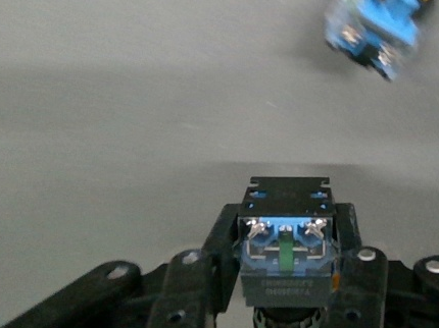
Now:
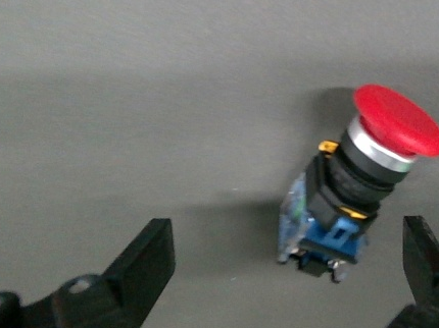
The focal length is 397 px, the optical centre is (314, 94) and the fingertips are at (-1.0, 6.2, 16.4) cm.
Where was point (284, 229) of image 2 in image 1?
[332, 25]
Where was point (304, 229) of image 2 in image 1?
[360, 6]
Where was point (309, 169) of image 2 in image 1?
out of view
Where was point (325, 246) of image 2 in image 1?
[381, 27]
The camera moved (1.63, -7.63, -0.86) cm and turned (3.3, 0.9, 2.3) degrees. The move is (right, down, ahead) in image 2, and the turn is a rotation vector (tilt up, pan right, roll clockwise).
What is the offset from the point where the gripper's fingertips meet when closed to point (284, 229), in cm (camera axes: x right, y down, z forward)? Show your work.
Same point in image 1: (332, 25)
Lens distortion: small
Without the rotation = (332, 25) rotated by (-3.3, -0.9, -2.3) degrees = (323, 48)
Shift in y = 48 - 229 = -181 px
Pixels from centre = 48 - 94 = -46 px
Depth = (focal length * move down - pixels from centre * move ahead) / shift = (397 * (-7.63) - (-46) * (-0.86)) / (-181) = (-3029.11 - 39.56) / (-181) = -3068.67 / (-181) = 17.0 cm
Right of the camera = (x - centre x) * depth / focal length = (284 - 314) * 17.0 / 397 = -1.3 cm
Down from the camera = (y - centre y) * depth / focal length = (229 - 94) * 17.0 / 397 = 5.8 cm
From the fingertips = (right, down, depth) - fingertips = (-1.3, 5.8, 17.0) - (-1.0, 6.2, 16.4) = (-0.3, -0.4, 0.6) cm
Would closing now pinch that exact spot? maybe
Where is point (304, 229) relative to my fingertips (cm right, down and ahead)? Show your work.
Same point in image 1: (360, 6)
Lens distortion: small
Without the rotation = (360, 6) rotated by (-3.3, -0.9, -2.3) degrees = (350, 28)
Shift in y = 28 - 229 = -201 px
Pixels from centre = 28 - 94 = -66 px
Depth = (focal length * move down - pixels from centre * move ahead) / shift = (397 * (-7.63) - (-66) * (-0.86)) / (-201) = (-3029.11 - 56.76) / (-201) = -3085.87 / (-201) = 15.4 cm
Right of the camera = (x - centre x) * depth / focal length = (304 - 314) * 15.4 / 397 = -0.4 cm
Down from the camera = (y - centre y) * depth / focal length = (229 - 94) * 15.4 / 397 = 5.2 cm
From the fingertips = (right, down, depth) - fingertips = (-0.4, 5.2, 15.4) - (-1.0, 6.2, 16.4) = (0.6, -1.0, -1.0) cm
Would closing now pinch that exact spot? yes
